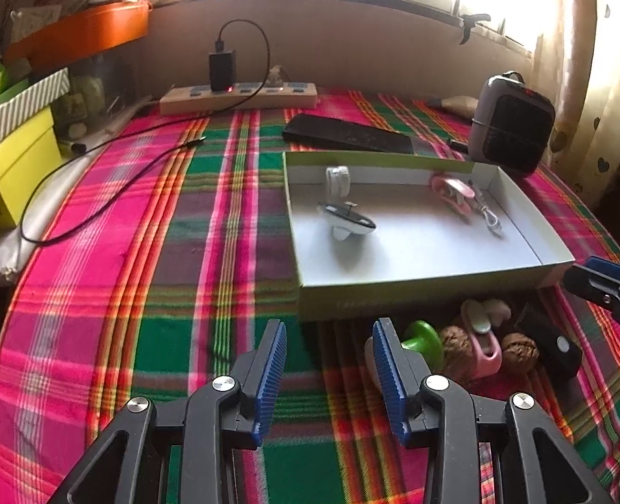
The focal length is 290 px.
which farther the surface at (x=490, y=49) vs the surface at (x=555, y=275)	surface at (x=490, y=49)
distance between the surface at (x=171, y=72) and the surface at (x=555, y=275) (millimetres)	692
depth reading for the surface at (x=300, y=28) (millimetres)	455
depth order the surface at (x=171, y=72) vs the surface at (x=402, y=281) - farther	surface at (x=171, y=72)
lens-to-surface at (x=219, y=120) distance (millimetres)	387
